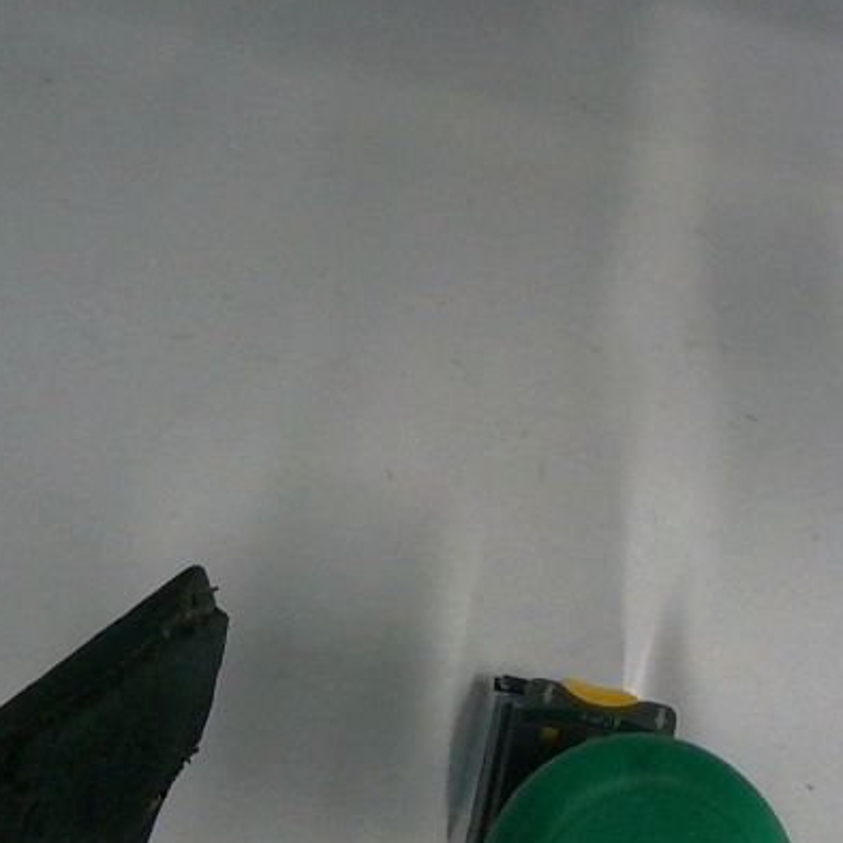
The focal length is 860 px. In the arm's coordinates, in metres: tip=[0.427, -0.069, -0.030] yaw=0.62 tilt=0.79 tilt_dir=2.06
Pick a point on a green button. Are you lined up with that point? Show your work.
Green button: at (638, 824)
Where the gripper would land if lowered straight down: (501, 610)
Error right in the picture ≈ 0.005 m
Error up in the picture ≈ -0.023 m
Picture right, in the arm's axes = (cos(yaw), sin(yaw)) = (cos(0.62), sin(0.62)) = (0.814, 0.581)
Picture up, in the arm's axes = (-sin(yaw), cos(yaw)) = (-0.581, 0.814)
Move = error right × picture right + error up × picture up = 0.005 × (0.814, 0.581) + (-0.023) × (-0.581, 0.814) = (0.017, -0.016) m
Target = tip + move = (0.427, -0.069) + (0.017, -0.016) = (0.444, -0.085) m
Distance to move = √(0.017² + (-0.016)²) = 0.023 m
Lined up (within 0.02 m)? 0.023 ≥ 0.02, so no
